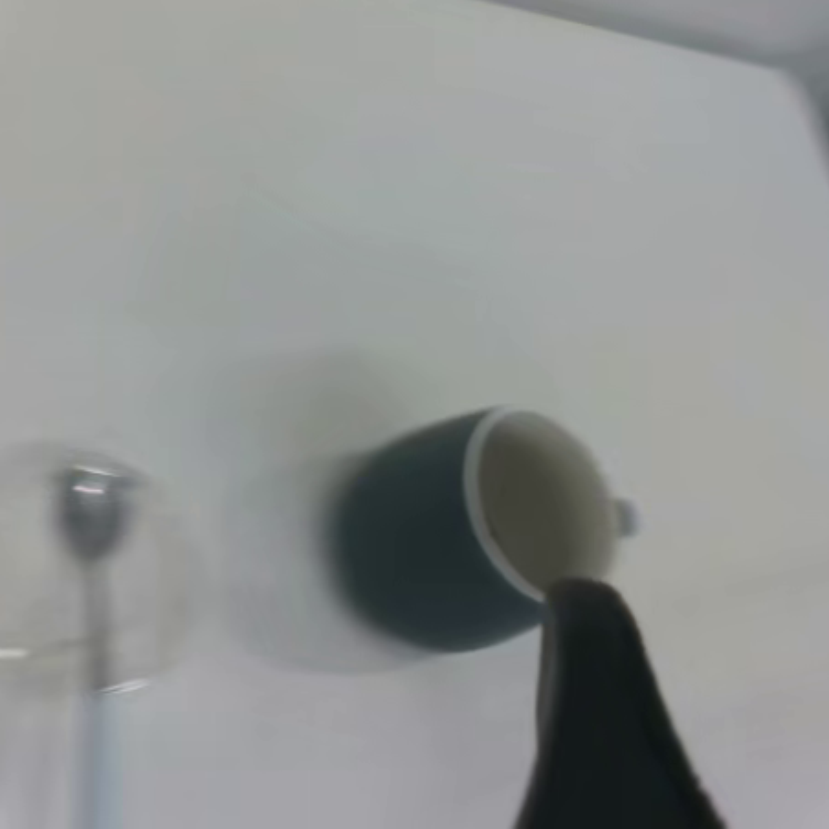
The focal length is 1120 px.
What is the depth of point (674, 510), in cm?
61.4
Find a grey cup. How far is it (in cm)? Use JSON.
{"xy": [442, 534], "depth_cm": 40.8}
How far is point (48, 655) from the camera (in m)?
0.39
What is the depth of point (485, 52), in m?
0.66
